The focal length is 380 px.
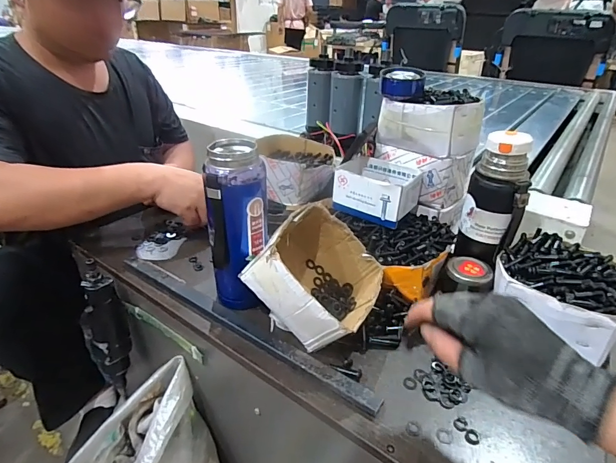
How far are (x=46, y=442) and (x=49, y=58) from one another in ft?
3.15

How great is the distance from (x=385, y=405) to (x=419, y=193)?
1.071ft

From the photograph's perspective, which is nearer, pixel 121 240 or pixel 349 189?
pixel 349 189

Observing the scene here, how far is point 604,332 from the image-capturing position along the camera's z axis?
0.42 meters

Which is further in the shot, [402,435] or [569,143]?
[569,143]

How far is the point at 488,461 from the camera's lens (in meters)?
0.36

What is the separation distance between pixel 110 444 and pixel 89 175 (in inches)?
16.29

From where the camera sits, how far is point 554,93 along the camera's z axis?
1678 millimetres

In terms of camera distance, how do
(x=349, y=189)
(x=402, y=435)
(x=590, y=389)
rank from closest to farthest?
(x=590, y=389), (x=402, y=435), (x=349, y=189)

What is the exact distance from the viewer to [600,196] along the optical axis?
2.26 meters

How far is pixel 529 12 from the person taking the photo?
182.5cm

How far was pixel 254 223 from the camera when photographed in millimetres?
482

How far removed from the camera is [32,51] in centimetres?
75.1

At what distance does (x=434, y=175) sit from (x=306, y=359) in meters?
0.34

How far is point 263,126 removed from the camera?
1134mm

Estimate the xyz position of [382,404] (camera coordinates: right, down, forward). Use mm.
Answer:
(80, 184, 409)

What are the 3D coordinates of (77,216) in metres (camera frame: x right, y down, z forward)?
(-0.381, -0.026, 0.631)

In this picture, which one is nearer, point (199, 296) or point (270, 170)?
point (199, 296)

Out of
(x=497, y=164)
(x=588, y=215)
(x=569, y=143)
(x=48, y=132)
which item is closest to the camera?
(x=497, y=164)

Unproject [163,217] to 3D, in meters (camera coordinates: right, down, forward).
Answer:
(-0.297, -0.029, 0.783)

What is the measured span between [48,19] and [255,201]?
1.845ft

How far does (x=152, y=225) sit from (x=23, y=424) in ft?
2.54

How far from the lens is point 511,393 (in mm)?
282
